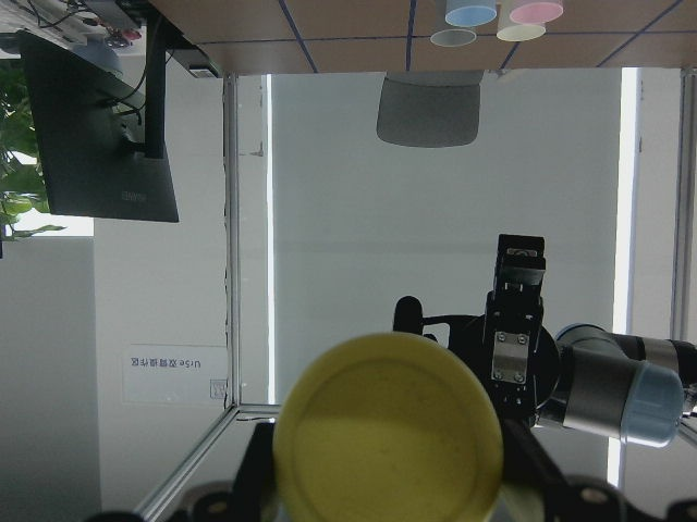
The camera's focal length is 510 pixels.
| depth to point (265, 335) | 8.6ft |
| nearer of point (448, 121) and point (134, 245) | Point (448, 121) |
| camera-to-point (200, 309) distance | 8.5ft |
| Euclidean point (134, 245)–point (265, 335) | 2.7ft |
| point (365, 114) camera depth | 8.1ft |
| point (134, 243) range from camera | 8.5ft |
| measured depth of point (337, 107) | 8.1ft |
